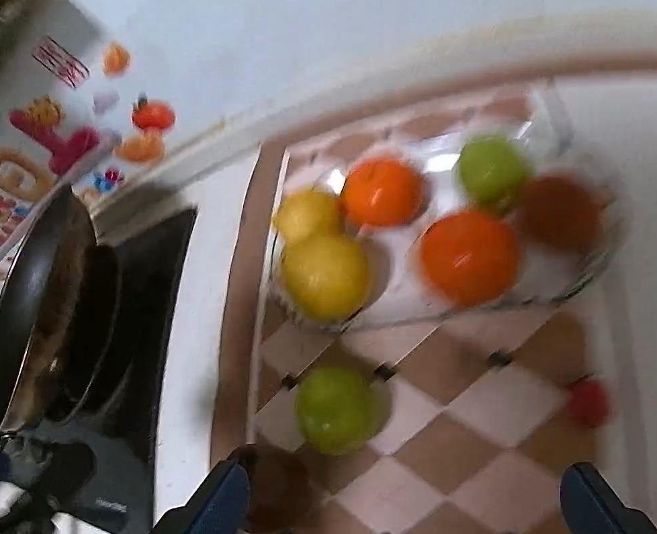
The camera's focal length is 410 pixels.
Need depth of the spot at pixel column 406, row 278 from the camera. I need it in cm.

30.9 centimetres.

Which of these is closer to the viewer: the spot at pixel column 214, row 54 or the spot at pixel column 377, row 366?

The spot at pixel column 377, row 366.

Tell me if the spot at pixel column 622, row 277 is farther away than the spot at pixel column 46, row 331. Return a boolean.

False

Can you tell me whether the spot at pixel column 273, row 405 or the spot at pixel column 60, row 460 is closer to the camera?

The spot at pixel column 60, row 460.

